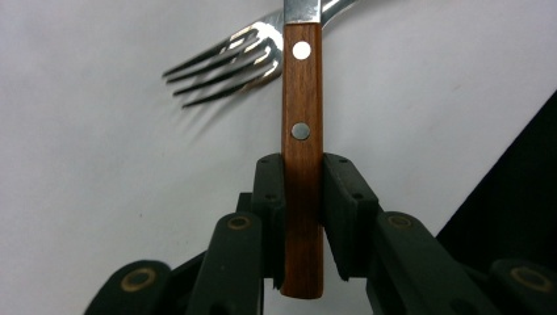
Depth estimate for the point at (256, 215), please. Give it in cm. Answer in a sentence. The range from the camera to the point at (256, 215) is 6.9 centimeters.
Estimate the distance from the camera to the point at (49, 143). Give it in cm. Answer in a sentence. The depth of the point at (49, 143) is 11.6 centimeters.
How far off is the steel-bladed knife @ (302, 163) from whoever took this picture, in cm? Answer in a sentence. The photo places the steel-bladed knife @ (302, 163) at a depth of 8.9 centimeters.
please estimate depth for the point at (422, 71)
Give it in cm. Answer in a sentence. In camera coordinates, the point at (422, 71) has a depth of 12.2 centimeters.
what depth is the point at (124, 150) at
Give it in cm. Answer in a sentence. From the viewpoint of this photo, the point at (124, 150) is 11.8 centimeters away.
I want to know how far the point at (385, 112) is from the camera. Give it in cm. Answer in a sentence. The photo places the point at (385, 112) at a depth of 12.2 centimeters.
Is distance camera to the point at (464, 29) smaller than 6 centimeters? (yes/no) No
